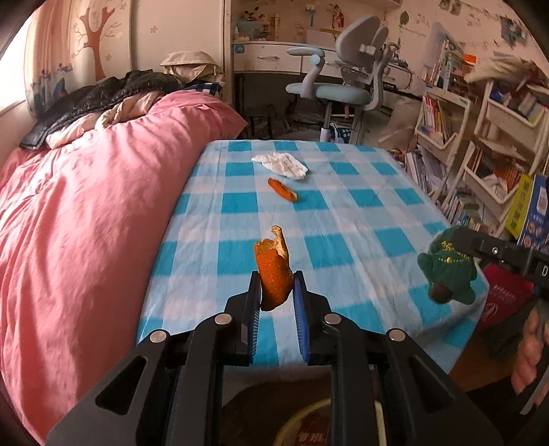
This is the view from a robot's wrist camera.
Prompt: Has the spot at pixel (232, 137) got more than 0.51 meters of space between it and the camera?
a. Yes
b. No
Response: a.

